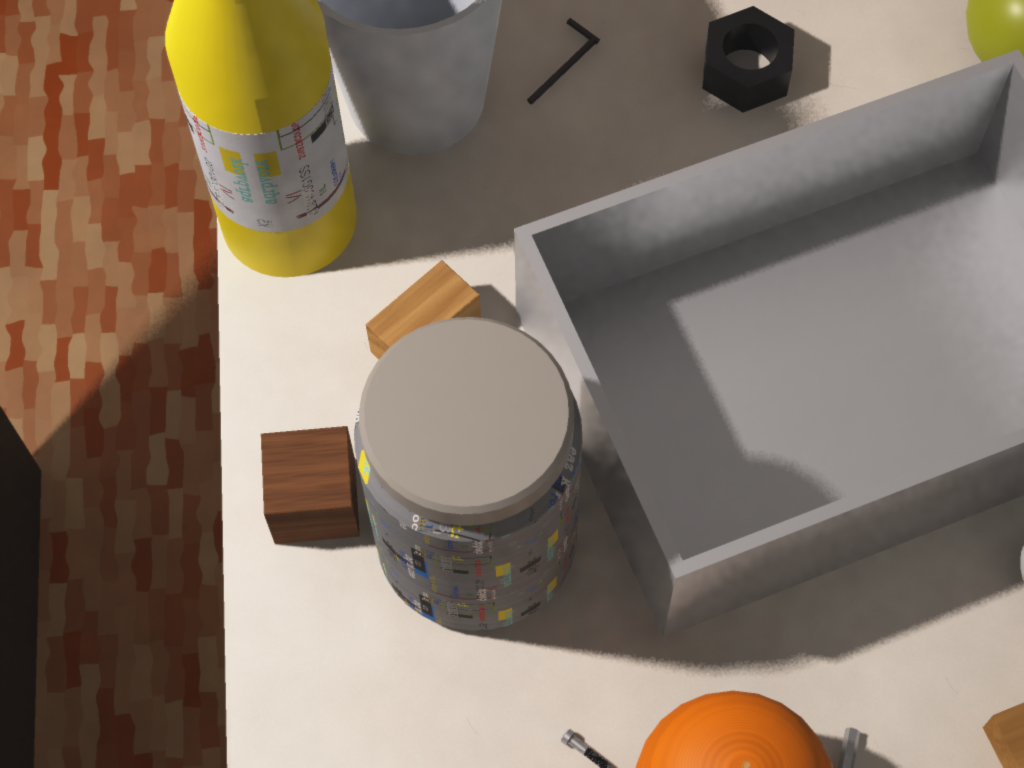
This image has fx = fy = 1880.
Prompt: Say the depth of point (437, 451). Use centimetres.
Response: approx. 64 cm

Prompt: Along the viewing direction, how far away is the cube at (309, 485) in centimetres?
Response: approx. 74 cm

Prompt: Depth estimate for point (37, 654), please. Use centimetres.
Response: approx. 139 cm

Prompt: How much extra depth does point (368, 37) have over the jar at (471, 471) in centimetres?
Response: approx. 10 cm

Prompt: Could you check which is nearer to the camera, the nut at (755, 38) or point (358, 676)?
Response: point (358, 676)

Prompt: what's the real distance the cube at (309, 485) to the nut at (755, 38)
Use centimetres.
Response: approx. 30 cm

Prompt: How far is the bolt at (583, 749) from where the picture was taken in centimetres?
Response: approx. 72 cm

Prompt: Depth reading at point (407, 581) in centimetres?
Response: approx. 72 cm

